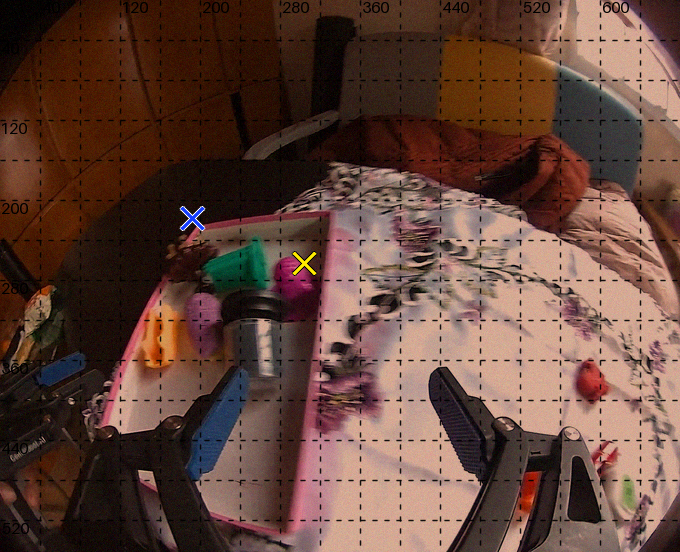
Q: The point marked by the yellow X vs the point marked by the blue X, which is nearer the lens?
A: The point marked by the yellow X, I think.
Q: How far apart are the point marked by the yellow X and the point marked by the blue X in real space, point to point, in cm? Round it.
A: It's about 26 cm.
